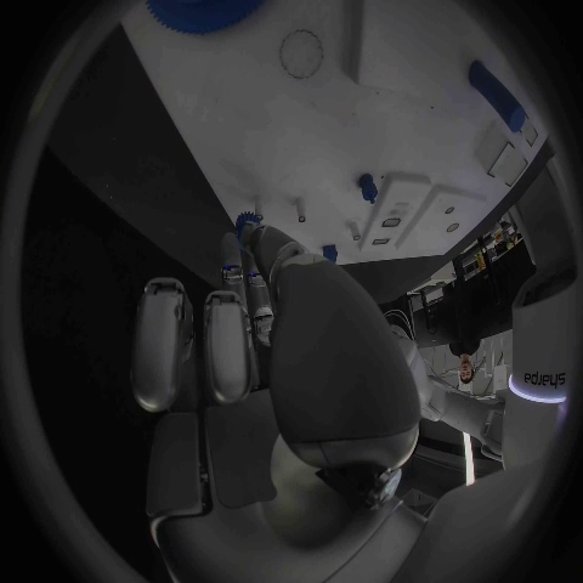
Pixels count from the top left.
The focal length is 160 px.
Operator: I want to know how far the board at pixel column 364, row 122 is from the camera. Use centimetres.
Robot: 8.2
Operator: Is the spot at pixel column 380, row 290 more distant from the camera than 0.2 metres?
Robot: yep
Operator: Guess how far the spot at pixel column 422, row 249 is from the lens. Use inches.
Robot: 8.8
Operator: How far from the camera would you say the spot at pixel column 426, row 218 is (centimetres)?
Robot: 15.3
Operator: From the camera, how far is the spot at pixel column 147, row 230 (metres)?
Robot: 0.154
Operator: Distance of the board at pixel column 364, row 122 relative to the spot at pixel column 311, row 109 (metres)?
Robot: 0.038
